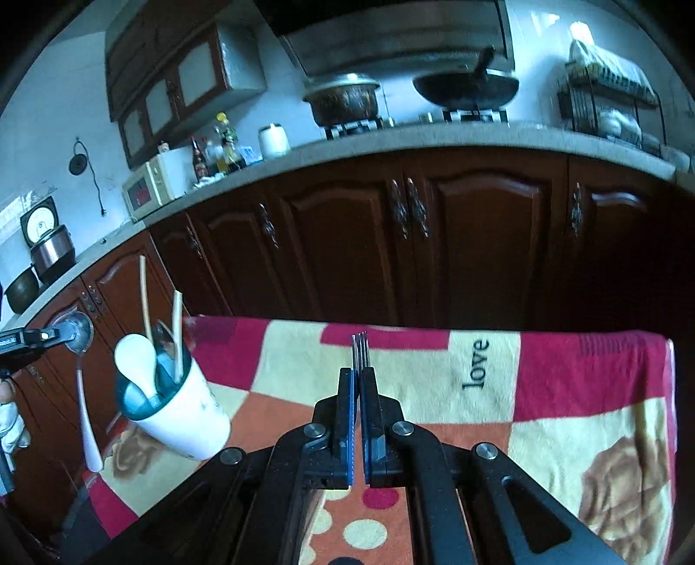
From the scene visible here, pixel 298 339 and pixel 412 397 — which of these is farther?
pixel 298 339

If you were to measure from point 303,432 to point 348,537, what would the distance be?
0.653 ft

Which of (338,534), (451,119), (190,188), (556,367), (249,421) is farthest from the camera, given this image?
(190,188)

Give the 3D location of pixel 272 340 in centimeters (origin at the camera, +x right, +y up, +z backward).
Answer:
(-11.2, -4.5, -37.6)

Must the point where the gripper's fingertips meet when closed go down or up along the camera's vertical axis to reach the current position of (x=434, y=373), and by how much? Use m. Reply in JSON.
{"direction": "down", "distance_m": 0.035}

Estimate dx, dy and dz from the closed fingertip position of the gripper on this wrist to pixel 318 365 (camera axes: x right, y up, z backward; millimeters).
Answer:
(-42, -36, -210)

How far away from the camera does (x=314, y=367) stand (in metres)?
0.340

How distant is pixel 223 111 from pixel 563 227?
1567 mm

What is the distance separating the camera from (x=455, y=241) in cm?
60.5

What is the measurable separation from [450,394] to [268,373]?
0.243 meters

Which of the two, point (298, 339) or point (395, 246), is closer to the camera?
point (298, 339)

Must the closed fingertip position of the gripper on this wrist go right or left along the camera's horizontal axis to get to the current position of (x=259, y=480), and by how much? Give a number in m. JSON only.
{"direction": "left", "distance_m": 0.026}

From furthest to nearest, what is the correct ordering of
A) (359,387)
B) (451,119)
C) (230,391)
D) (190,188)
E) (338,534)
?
(190,188) > (451,119) > (230,391) > (338,534) > (359,387)

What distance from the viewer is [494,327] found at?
702mm

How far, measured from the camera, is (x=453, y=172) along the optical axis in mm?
507

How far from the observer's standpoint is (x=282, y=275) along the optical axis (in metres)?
0.871

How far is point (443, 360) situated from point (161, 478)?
1.321ft

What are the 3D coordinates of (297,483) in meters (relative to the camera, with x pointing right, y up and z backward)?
(-0.013, -0.043, -0.055)

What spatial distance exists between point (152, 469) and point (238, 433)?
162mm

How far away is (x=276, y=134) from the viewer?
73.9 cm

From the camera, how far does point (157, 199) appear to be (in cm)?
107.5

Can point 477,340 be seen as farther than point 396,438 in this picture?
Yes

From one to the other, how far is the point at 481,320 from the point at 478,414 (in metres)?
0.526

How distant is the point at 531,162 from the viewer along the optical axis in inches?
16.46

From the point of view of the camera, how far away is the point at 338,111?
64.0 centimetres

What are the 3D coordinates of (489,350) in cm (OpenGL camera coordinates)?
(15.3, -4.5, -26.5)

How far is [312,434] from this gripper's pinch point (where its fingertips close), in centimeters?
5.6
